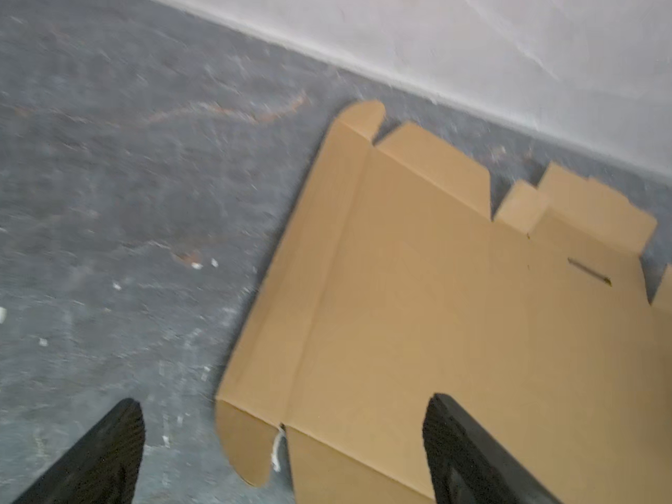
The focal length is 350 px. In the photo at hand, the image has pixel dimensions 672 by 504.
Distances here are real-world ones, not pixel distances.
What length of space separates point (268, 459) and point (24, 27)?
403 millimetres

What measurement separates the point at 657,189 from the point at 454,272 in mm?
445

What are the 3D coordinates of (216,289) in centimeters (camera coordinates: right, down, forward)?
(-9.6, 2.7, 27.0)

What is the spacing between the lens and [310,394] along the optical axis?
0.273m

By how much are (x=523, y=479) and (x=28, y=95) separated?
381mm

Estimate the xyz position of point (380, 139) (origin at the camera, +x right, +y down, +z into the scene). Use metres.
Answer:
(0.048, -0.122, 0.405)

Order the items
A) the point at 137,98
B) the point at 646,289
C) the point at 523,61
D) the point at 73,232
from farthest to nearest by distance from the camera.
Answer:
1. the point at 646,289
2. the point at 523,61
3. the point at 137,98
4. the point at 73,232

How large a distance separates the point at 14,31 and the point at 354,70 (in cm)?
36.3

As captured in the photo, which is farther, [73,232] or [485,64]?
[485,64]

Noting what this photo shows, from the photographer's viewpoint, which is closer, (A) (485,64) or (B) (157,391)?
(B) (157,391)

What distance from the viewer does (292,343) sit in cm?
27.9

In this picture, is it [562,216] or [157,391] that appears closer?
[157,391]

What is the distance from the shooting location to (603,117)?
55.6 centimetres

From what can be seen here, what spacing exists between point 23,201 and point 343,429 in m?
0.288

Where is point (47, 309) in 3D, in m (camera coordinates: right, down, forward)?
(-0.197, 0.037, 0.216)

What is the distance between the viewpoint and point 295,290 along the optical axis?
0.976 ft

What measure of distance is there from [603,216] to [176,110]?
522mm

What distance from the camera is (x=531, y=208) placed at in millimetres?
434

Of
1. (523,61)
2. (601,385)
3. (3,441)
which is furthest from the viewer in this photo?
(523,61)

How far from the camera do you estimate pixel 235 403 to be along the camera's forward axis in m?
0.241

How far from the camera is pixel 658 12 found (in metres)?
0.419

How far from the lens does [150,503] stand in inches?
8.33

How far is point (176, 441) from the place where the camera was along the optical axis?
0.747 feet
